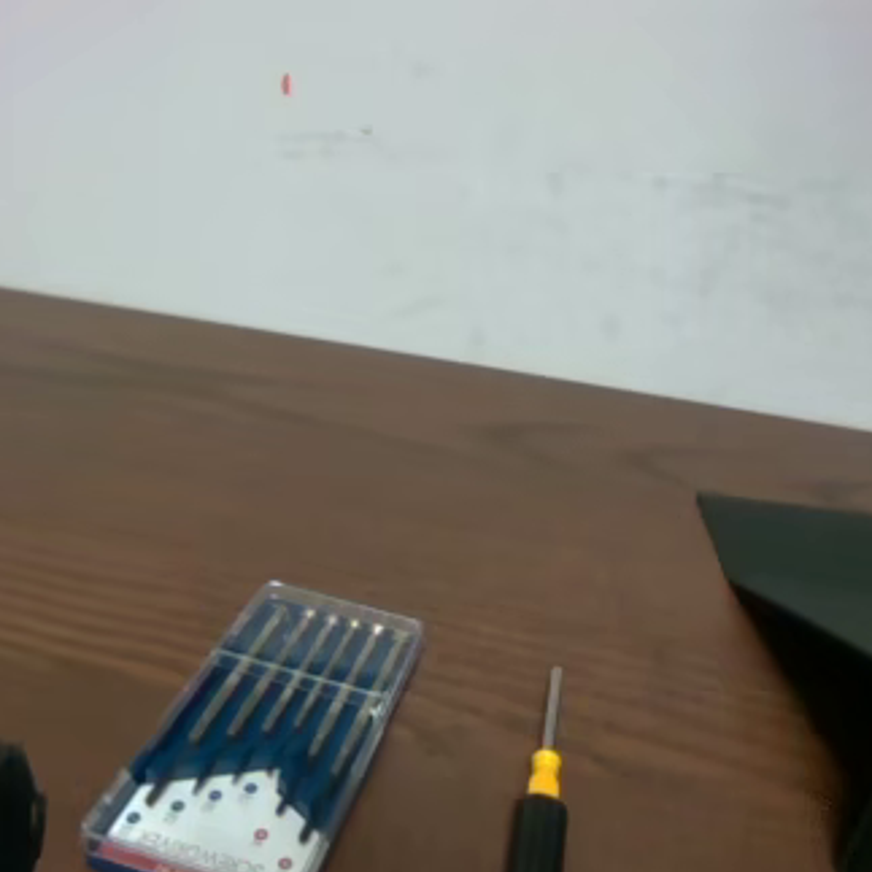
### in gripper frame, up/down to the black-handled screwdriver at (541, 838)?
15 cm down

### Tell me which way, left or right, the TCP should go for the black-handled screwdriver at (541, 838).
right

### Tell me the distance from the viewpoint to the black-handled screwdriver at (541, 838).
28 cm

